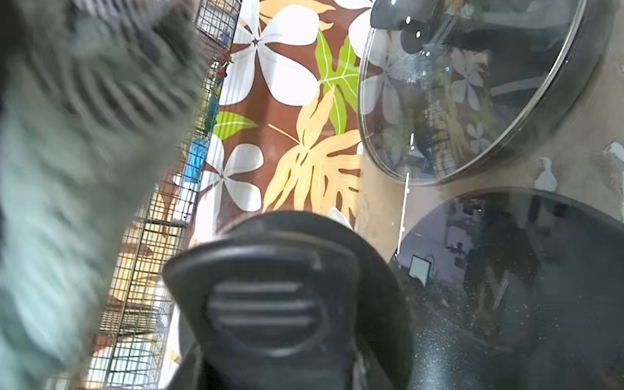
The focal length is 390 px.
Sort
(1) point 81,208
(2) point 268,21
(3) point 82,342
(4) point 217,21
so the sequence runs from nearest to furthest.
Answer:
(1) point 81,208 < (3) point 82,342 < (4) point 217,21 < (2) point 268,21

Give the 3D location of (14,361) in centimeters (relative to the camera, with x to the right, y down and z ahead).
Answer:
(-6.7, 3.4, 8.8)

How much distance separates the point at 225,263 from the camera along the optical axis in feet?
0.224

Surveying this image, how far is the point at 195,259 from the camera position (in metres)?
0.068

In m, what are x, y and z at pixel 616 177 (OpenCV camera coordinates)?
(0.229, -0.016, 0.319)

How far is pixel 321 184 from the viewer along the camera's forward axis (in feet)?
2.276

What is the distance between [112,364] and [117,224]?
56.2 centimetres

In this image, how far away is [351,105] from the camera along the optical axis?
2.393ft

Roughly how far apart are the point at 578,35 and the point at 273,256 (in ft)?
0.945

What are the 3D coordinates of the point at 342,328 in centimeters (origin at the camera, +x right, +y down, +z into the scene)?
(0.5, 2.2, 7.6)

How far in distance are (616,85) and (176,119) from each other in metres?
0.376

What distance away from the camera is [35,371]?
3.60 inches

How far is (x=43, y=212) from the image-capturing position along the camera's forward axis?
0.240 feet

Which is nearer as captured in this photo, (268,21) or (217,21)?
(217,21)

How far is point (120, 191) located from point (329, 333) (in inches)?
1.79

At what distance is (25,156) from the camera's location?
0.221ft

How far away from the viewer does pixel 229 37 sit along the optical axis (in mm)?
627

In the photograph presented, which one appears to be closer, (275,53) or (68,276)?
(68,276)

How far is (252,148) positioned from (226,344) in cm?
58.5

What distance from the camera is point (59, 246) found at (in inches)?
3.04

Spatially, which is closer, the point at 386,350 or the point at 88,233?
the point at 88,233

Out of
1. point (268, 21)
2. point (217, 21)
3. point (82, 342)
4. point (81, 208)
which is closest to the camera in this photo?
point (81, 208)

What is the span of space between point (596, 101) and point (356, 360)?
1.161ft
